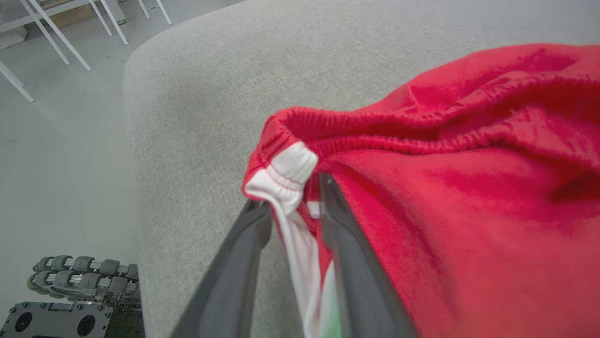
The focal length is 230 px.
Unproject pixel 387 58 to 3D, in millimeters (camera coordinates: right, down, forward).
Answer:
(71, -86, 182)

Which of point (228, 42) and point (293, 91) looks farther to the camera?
point (228, 42)

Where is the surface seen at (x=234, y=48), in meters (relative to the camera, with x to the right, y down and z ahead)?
(-0.064, -0.119, 0.230)

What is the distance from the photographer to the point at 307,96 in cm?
16.9

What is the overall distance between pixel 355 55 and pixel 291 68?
0.05 metres

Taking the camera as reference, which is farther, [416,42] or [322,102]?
[416,42]

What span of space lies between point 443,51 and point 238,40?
192 mm

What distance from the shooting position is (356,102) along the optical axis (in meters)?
0.15

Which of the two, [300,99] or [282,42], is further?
[282,42]

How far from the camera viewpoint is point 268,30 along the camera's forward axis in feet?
0.79

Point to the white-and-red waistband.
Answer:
(288, 169)

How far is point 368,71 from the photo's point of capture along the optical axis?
0.571 ft

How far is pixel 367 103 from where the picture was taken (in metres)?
0.15

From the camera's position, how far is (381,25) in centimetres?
22.1

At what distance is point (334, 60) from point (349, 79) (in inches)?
1.24

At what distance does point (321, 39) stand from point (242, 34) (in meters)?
0.09

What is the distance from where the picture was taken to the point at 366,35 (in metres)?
0.21

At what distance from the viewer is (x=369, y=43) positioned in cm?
20.0
